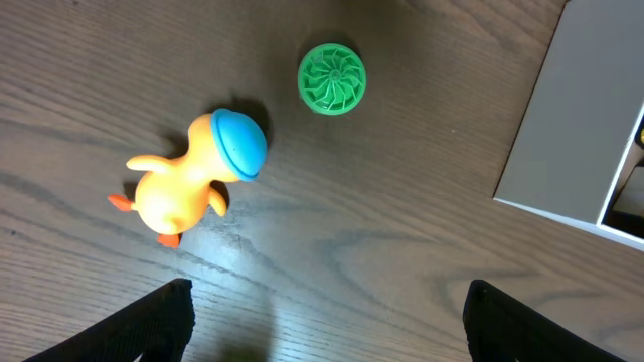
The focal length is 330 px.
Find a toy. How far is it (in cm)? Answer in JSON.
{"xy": [224, 157], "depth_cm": 21.3}
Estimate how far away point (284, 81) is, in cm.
26.1
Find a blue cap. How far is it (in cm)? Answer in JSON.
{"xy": [239, 140], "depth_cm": 21.6}
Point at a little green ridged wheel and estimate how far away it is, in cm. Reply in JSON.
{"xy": [332, 74], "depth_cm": 23.8}
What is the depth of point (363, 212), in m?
0.284
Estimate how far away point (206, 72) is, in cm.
25.2
